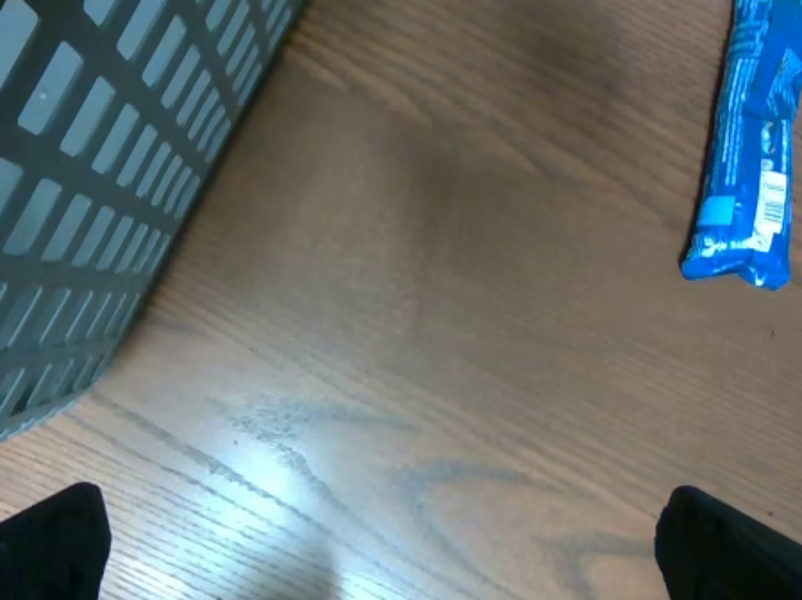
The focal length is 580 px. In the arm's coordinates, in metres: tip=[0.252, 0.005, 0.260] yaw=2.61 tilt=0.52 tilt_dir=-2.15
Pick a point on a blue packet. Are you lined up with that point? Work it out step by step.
Blue packet: at (781, 18)
Spot straight below the gripper: (363, 393)
Error right in the image ≈ 0.255 m
Error up in the image ≈ 0.236 m
Image right, in the arm's axes = (cos(yaw), sin(yaw)) = (cos(2.61), sin(2.61)) = (-0.862, 0.507)
Image up, in the arm's axes = (-sin(yaw), cos(yaw)) = (-0.507, -0.862)
Move = error right × image right + error up × image up = 0.255 × (-0.862, 0.507) + 0.236 × (-0.507, -0.862) = (-0.339, -0.074) m
Goal = tip + move = (0.252, 0.005) + (-0.339, -0.074) = (-0.087, -0.069) m
Length of the move = √((-0.339)² + (-0.074)²) = 0.347 m
Lined up (within 0.02 m)? 0.347 ≥ 0.02, so no
